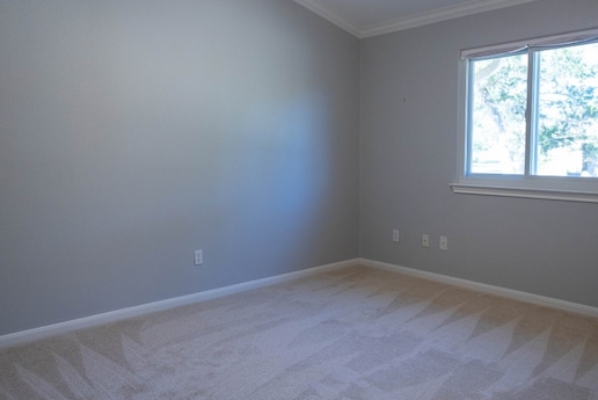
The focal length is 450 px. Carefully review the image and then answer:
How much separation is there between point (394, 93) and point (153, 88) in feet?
8.15

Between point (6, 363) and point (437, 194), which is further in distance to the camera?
point (437, 194)

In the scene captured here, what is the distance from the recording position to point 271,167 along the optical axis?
422 centimetres

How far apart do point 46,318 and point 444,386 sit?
2568 millimetres

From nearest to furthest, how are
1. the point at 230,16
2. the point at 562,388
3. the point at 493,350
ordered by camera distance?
the point at 562,388 < the point at 493,350 < the point at 230,16

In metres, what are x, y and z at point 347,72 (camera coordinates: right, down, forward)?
(0.52, -1.39, 4.86)

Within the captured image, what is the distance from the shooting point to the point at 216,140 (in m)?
3.81

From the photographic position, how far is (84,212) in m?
3.15

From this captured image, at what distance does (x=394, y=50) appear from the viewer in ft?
15.3

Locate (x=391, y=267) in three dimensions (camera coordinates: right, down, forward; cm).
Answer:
(98, 72, 488)

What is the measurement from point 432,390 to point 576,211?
2071mm

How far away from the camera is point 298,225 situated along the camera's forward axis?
14.8ft

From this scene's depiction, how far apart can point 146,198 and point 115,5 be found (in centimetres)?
144

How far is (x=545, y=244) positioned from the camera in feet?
12.4

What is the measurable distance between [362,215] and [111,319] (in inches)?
112

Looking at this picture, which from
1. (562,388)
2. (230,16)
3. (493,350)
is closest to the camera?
(562,388)

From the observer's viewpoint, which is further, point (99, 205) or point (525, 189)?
point (525, 189)

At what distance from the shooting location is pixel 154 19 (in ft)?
11.1

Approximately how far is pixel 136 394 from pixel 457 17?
398cm

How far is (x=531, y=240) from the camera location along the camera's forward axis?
3861 mm

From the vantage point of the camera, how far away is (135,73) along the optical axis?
10.9 feet

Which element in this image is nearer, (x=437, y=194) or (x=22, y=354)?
(x=22, y=354)

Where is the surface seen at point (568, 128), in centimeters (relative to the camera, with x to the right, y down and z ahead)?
(216, -58, 366)
